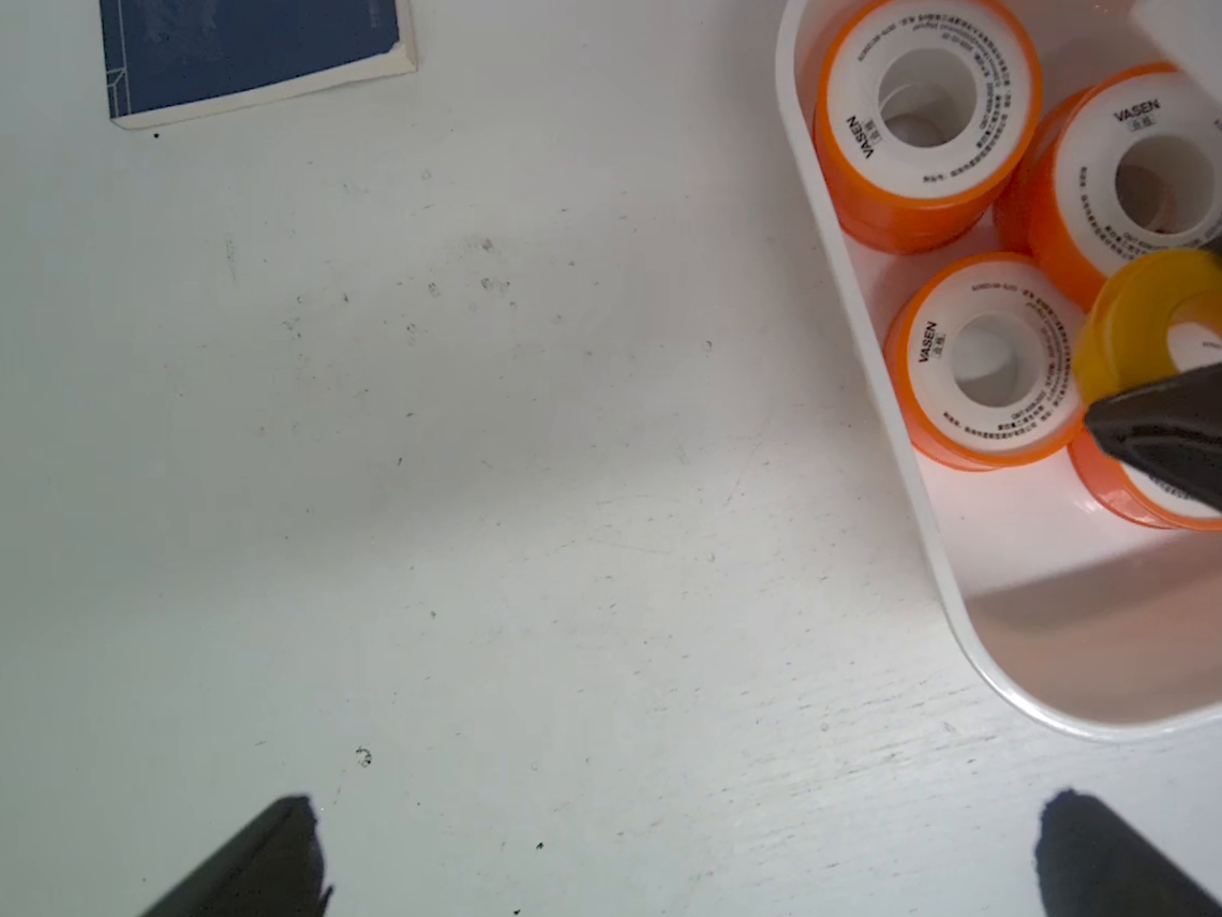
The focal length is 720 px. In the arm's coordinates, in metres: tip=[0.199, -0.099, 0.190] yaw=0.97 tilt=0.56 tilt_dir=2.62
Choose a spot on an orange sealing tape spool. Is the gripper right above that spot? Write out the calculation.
Orange sealing tape spool: at (932, 74)
Where the gripper would land: (728, 613)
Error right in the image ≈ 0.070 m
Error up in the image ≈ 0.173 m
Image right, in the arm's axes = (cos(yaw), sin(yaw)) = (cos(0.97), sin(0.97)) = (0.565, 0.825)
Image up, in the arm's axes = (-sin(yaw), cos(yaw)) = (-0.825, 0.565)
Move = error right × image right + error up × image up = 0.070 × (0.565, 0.825) + 0.173 × (-0.825, 0.565) = (-0.103, 0.155) m
New position = tip + move = (0.199, -0.099) + (-0.103, 0.155) = (0.096, 0.056) m
Distance to move = √((-0.103)² + 0.155²) = 0.186 m
Lined up (within 0.02 m)? 0.186 ≥ 0.02, so no
